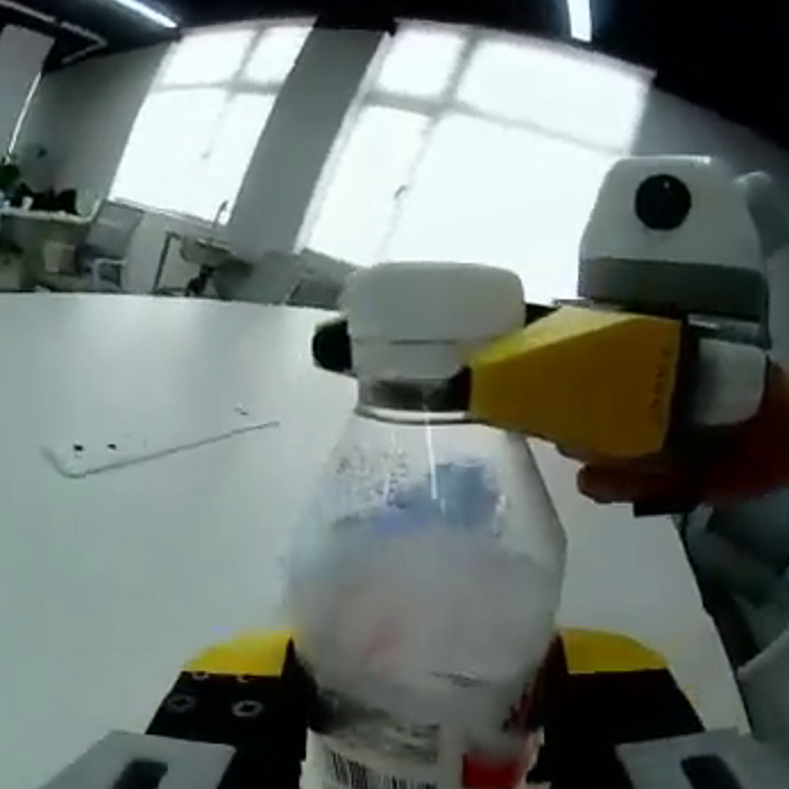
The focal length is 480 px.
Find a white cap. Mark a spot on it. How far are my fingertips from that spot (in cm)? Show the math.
Where the fingertips would meet: at (415, 604), depth ≈ 12.4 cm
White cap: at (420, 318), depth ≈ 7.2 cm
Forward = object depth − fingertip depth = 7.2 − 12.4 = -5.2 cm
Right of the fingertips ≈ 0.2 cm
Down from the fingertips ≈ -6.6 cm
Distance = √(forward² + right² + down²) = √((-5.2)² + 0.2² + (-6.6)²) = 8.4 cm
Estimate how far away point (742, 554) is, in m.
1.755
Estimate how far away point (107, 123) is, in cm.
327.8
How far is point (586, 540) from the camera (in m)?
0.559
